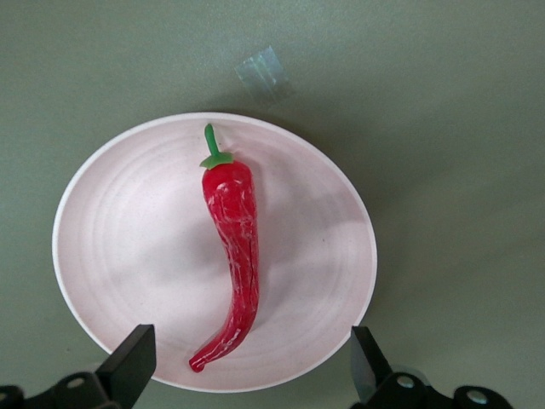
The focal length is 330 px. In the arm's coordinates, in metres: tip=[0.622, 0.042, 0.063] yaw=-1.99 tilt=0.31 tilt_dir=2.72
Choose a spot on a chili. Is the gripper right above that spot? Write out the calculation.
Chili: at (232, 255)
Going straight down, the gripper lands at: (257, 283)
Error right in the picture ≈ -0.013 m
Error up in the picture ≈ 0.023 m
Picture right, in the arm's axes = (cos(yaw), sin(yaw)) = (cos(-1.99), sin(-1.99)) = (-0.407, -0.913)
Picture up, in the arm's axes = (-sin(yaw), cos(yaw)) = (0.913, -0.407)
Move = error right · picture right + error up · picture up = -0.013 · (-0.407, -0.913) + 0.023 · (0.913, -0.407) = (0.026, 0.003) m
Target = tip + move = (0.622, 0.042) + (0.026, 0.003) = (0.648, 0.045) m
Length of the move = √(0.026² + 0.003²) = 0.026 m
Lined up (within 0.02 m)? 0.026 ≥ 0.02, so no
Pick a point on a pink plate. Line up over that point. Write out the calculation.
Pink plate: at (129, 247)
Going straight down, the gripper lands at: (257, 283)
Error right in the picture ≈ -0.084 m
Error up in the picture ≈ 0.016 m
Picture right, in the arm's axes = (cos(yaw), sin(yaw)) = (cos(-1.99), sin(-1.99)) = (-0.407, -0.913)
Picture up, in the arm's axes = (-sin(yaw), cos(yaw)) = (0.913, -0.407)
Move = error right · picture right + error up · picture up = -0.084 · (-0.407, -0.913) + 0.016 · (0.913, -0.407) = (0.049, 0.070) m
Target = tip + move = (0.622, 0.042) + (0.049, 0.070) = (0.671, 0.112) m
Length of the move = √(0.049² + 0.070²) = 0.085 m
Lined up before moving (within 0.02 m)? 0.085 ≥ 0.02, so no
